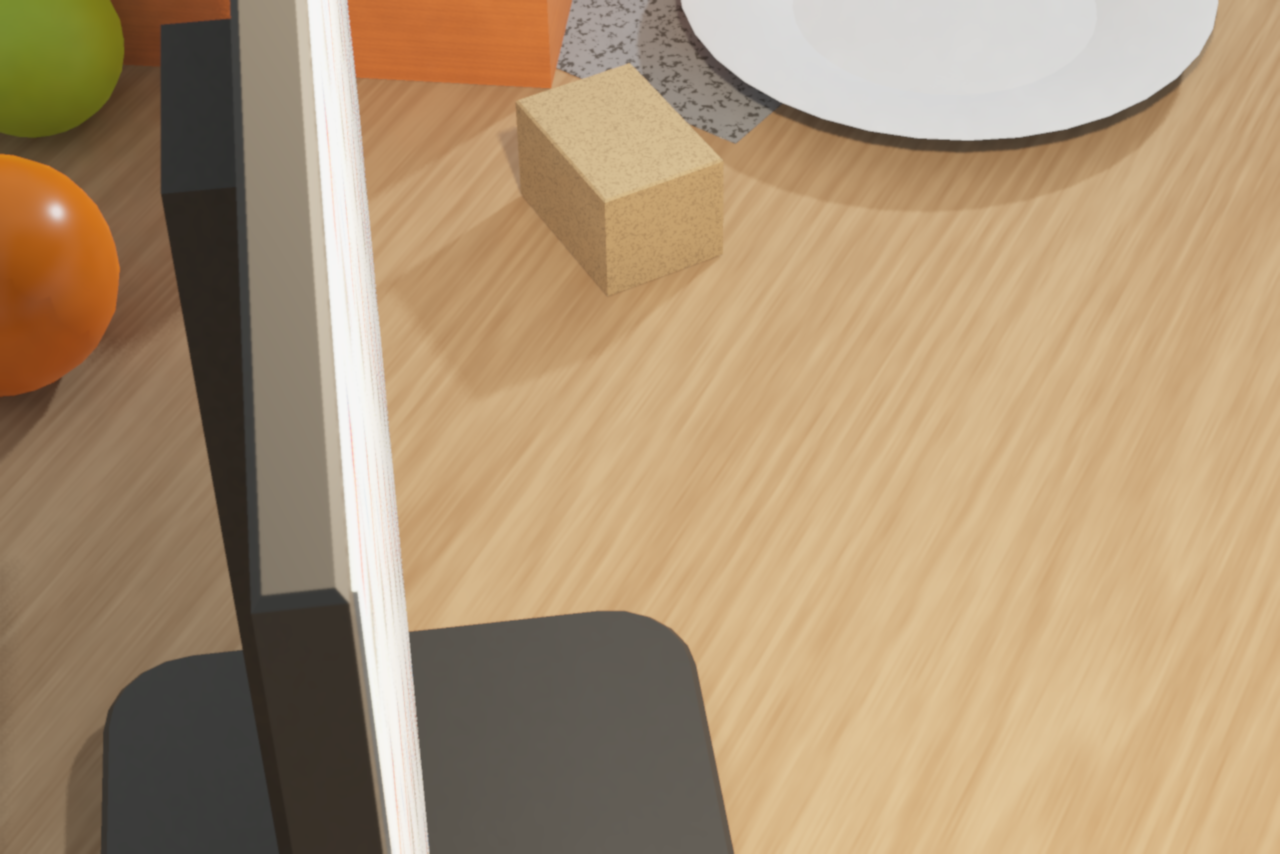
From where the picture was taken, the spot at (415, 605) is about 782 millimeters away.
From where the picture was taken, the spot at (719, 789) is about 717 millimeters away.
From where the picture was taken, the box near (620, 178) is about 865 millimeters away.
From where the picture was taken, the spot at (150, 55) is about 985 millimeters away.
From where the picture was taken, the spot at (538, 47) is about 961 millimeters away.
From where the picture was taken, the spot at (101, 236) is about 832 millimeters away.
